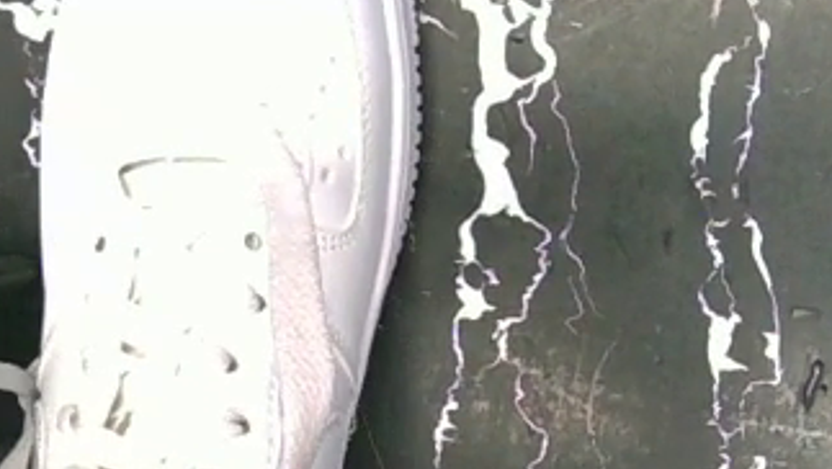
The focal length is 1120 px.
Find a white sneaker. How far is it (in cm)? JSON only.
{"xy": [230, 68], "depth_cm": 25.4}
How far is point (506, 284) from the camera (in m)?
0.30
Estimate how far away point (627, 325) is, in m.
0.29
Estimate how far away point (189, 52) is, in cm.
25.6
